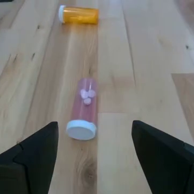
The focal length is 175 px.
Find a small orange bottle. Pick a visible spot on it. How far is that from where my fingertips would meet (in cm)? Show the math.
Where the fingertips would meet: at (95, 129), depth ≈ 11.0 cm
Small orange bottle: at (78, 14), depth ≈ 28.5 cm
Ahead = object depth − fingertip depth = 28.5 − 11.0 = 17.5 cm
Right of the fingertips ≈ -1.1 cm
Down from the fingertips ≈ -15.7 cm
Total distance = √(ahead² + right² + down²) = √(17.5² + (-1.1)² + (-15.7)²) = 23.5 cm
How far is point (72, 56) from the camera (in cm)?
24.6
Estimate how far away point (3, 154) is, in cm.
6.5
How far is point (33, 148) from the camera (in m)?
0.069
